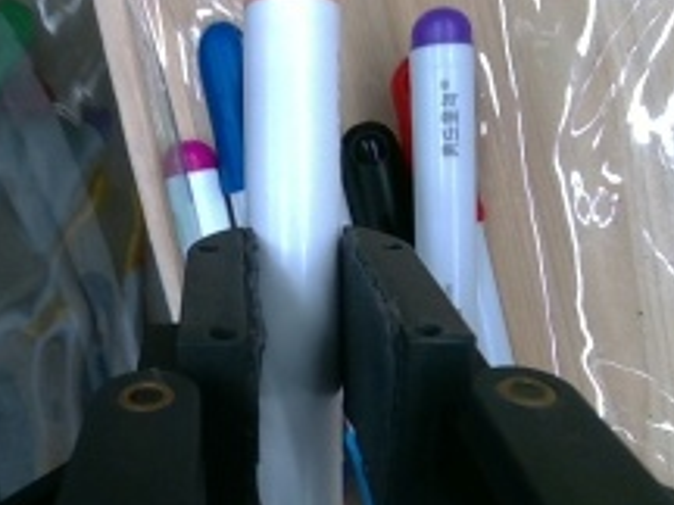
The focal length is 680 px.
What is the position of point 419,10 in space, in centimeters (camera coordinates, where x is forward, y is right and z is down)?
(19.2, 2.2, -6.7)

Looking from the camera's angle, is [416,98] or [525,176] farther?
[525,176]

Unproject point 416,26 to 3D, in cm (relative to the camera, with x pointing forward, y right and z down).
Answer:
(16.8, 1.9, -5.5)

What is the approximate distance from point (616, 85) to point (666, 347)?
73 millimetres

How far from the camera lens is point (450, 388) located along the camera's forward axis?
0.079 m

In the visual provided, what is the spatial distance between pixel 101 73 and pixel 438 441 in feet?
0.524

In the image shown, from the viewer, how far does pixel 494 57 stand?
7.60 inches

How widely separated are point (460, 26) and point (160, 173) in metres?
0.090

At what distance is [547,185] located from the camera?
0.643 ft

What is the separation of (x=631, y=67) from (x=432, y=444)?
0.150 metres

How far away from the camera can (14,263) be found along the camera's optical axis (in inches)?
8.80

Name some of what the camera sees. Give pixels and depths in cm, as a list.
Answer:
- magenta-capped marker (195, 185): 18.0 cm
- blue-capped marker (223, 98): 18.0 cm
- black-capped marker (379, 176): 18.0 cm
- purple-capped marker (447, 144): 16.7 cm

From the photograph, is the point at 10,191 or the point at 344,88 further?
the point at 10,191

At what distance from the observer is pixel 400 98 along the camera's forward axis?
0.604 ft

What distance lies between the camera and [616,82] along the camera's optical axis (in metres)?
0.194

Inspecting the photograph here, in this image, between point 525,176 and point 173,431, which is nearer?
point 173,431

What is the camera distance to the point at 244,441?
0.078 meters

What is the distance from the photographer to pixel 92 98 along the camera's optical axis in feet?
0.656
